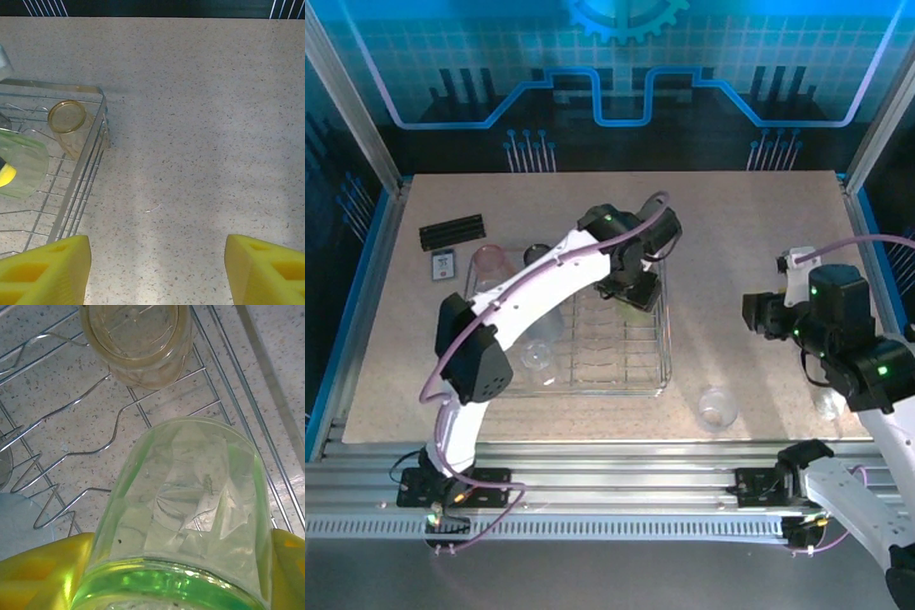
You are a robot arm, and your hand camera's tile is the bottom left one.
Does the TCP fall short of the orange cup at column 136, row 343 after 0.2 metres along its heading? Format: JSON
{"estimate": false}

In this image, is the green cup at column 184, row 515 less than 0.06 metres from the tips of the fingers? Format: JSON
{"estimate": true}

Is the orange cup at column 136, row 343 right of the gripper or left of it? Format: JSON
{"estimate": "left"}

